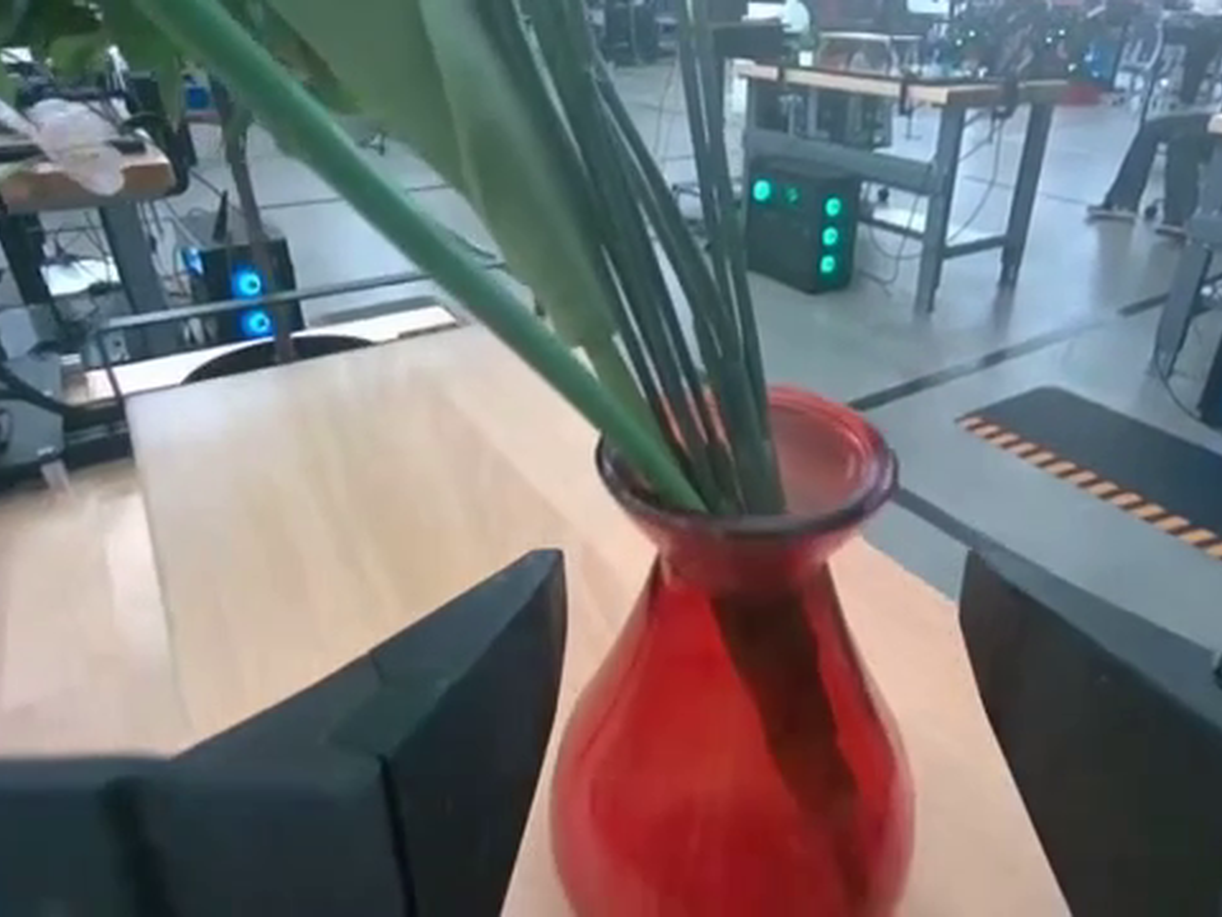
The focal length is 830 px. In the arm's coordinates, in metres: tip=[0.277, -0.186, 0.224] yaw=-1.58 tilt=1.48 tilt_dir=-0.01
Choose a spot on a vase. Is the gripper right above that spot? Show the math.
Vase: pixel (731, 775)
Spot straight below the gripper: (776, 595)
Error right in the image ~ -0.006 m
Error up in the image ~ -0.006 m
Image right, in the arm's axes = (cos(yaw), sin(yaw)) = (cos(-1.58), sin(-1.58)) = (-0.009, -1.000)
Image up, in the arm's axes = (-sin(yaw), cos(yaw)) = (1.000, -0.009)
Move = error right * image right + error up * image up = -0.006 * (-0.009, -1.000) + (-0.006) * (1.000, -0.009) = (-0.006, 0.006) m
New position = tip + move = (0.277, -0.186) + (-0.006, 0.006) = (0.271, -0.180) m
Distance to move = sqrt((-0.006)**2 + 0.006**2) = 0.008 m
Lined up (within 0.02 m)? 0.008 < 0.02, so yes
